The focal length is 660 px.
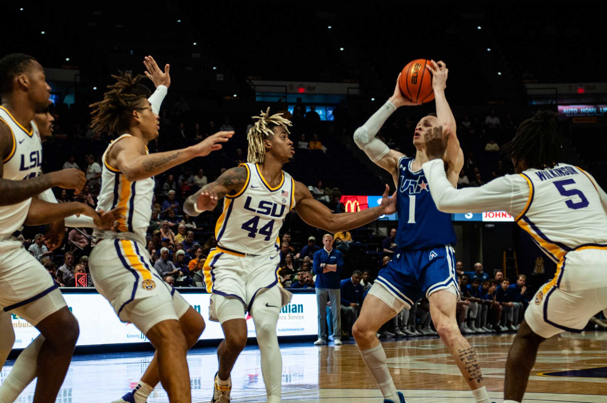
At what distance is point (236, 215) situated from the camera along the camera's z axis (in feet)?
17.1

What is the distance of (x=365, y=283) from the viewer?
1506 centimetres

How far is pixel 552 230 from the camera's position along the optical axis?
153 inches

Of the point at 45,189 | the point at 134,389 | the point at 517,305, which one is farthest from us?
the point at 517,305

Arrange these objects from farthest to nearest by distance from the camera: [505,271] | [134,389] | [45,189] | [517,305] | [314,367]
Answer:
1. [505,271]
2. [517,305]
3. [314,367]
4. [134,389]
5. [45,189]

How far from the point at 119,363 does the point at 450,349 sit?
595 cm

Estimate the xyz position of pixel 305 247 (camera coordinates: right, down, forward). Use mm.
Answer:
(56, 1084, 15781)

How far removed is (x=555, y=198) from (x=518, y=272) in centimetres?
2151

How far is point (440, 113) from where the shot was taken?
5.29m

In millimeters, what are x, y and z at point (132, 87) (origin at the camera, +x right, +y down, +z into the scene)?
(-1195, -798, 4621)

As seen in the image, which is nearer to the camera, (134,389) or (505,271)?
(134,389)

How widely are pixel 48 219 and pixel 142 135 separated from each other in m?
0.91

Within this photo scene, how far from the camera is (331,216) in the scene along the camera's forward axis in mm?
5617

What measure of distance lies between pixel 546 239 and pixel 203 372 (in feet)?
17.3

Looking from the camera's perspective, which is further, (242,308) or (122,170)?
(242,308)

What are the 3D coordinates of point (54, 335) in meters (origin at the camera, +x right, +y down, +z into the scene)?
(-1.42, 0.76, 3.78)

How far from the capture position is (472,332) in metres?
16.7

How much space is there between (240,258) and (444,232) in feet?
5.39

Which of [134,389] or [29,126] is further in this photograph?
[134,389]

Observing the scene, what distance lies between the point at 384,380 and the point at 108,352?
7.19 meters

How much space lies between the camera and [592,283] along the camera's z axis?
3.70 meters

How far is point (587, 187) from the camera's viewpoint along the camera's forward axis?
158 inches

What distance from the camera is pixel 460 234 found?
26.4 meters
